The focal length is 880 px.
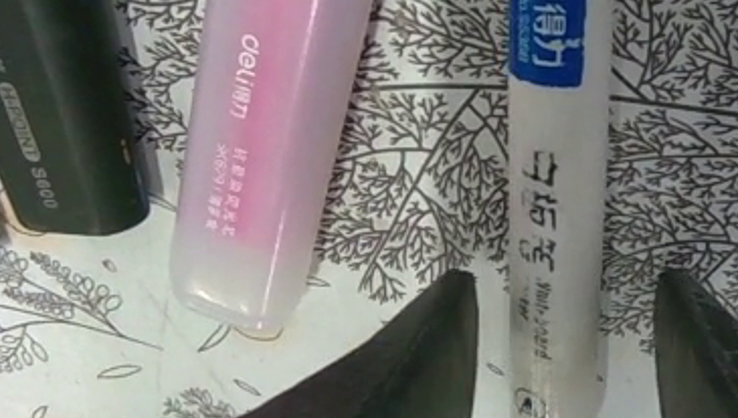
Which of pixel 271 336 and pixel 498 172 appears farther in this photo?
pixel 271 336

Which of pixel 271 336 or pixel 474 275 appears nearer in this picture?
pixel 474 275

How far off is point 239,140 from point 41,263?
68mm

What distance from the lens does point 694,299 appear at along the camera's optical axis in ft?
0.381

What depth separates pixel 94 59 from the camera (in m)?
0.150

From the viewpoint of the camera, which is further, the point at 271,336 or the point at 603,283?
the point at 271,336

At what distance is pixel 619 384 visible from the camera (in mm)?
158

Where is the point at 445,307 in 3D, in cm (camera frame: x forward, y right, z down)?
(12.2, 1.1, 1.4)

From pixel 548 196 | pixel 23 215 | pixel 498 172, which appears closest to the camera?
pixel 548 196

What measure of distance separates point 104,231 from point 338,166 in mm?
42

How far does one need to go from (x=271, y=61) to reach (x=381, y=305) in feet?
0.179

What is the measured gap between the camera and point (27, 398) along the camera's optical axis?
8.28 inches

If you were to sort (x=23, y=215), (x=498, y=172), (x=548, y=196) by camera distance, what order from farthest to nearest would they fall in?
(x=23, y=215)
(x=498, y=172)
(x=548, y=196)

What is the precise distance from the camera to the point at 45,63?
0.484 feet

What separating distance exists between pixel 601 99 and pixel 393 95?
0.039 meters

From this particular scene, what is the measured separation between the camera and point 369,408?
89mm

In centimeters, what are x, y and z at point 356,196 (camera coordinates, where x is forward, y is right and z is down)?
(15.7, -0.1, -0.2)

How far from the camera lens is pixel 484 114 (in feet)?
0.463

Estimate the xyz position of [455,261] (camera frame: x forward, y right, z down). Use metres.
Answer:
(0.157, 0.016, 0.009)

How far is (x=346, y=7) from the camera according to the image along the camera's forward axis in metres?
0.127

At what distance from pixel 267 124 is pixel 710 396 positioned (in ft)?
0.258

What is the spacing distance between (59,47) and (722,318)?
107 mm

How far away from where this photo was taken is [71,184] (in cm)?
15.9
